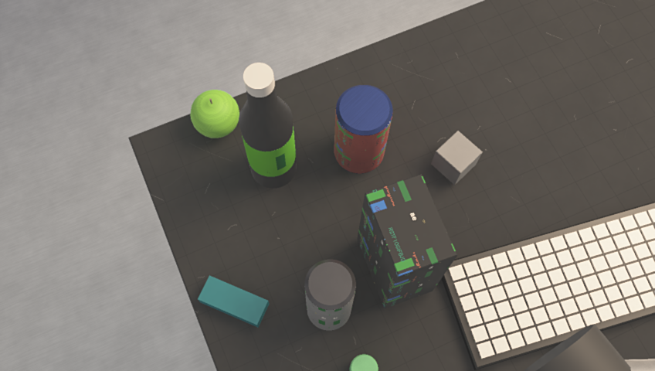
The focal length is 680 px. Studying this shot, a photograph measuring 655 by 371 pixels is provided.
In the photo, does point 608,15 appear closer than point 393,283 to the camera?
No

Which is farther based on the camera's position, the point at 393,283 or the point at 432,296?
the point at 432,296

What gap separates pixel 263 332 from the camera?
0.81m

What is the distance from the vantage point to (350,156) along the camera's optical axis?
834 mm

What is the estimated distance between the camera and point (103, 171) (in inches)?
60.26

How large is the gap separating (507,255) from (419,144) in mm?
185

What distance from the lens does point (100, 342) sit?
4.567 ft

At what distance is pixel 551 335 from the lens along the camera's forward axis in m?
0.79

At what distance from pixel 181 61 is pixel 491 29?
89.6 centimetres

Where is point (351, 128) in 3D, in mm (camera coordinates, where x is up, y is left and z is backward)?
(65, -27, -772)

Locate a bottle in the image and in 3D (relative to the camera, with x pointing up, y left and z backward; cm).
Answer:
(267,129), at (6.0, 6.5, -73.0)

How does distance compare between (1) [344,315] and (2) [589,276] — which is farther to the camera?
(2) [589,276]

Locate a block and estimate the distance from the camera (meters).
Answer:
[233, 301], 0.801 meters

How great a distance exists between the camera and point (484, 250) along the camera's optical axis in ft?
2.73

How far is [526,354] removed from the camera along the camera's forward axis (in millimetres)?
800

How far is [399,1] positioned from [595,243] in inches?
40.79

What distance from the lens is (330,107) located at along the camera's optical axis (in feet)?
3.01

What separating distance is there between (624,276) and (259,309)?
0.44 m

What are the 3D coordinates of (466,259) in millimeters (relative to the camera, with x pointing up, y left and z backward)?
(-90, -169, -827)
